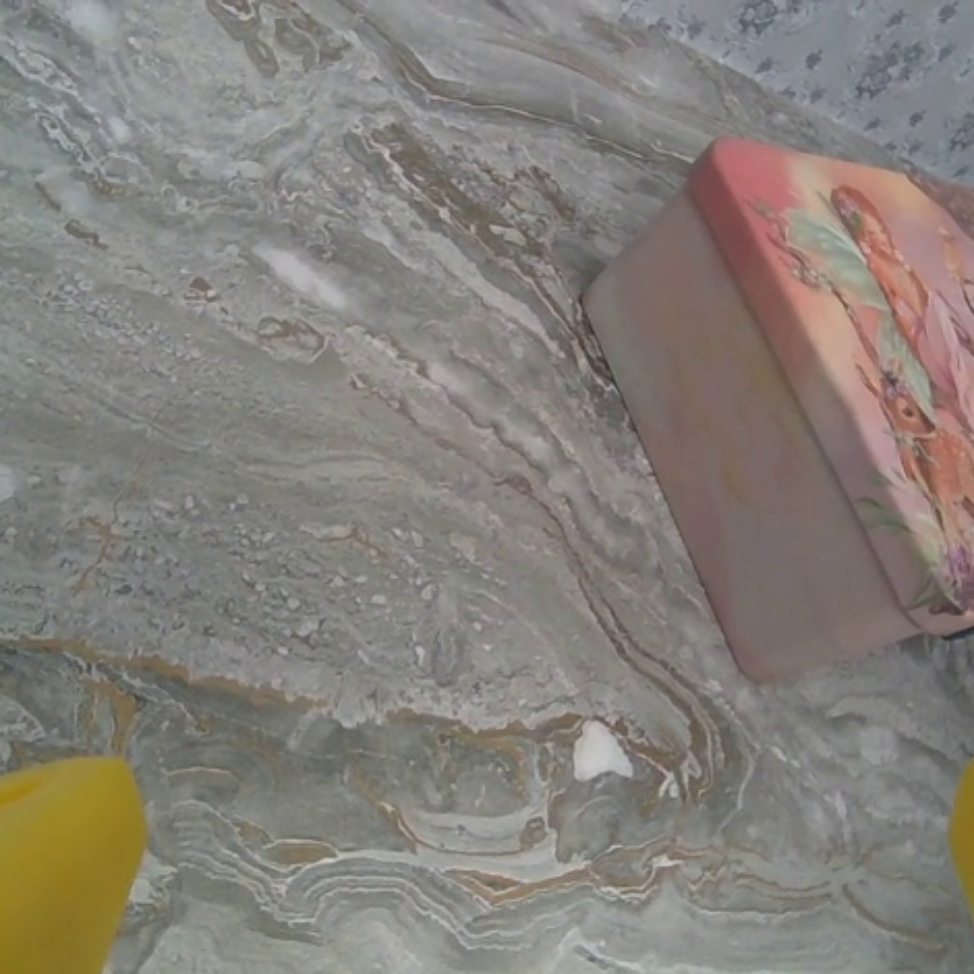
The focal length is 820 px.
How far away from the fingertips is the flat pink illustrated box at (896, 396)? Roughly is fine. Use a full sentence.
From the end effector fingertips to the flat pink illustrated box at (896, 396) it is 21 centimeters.
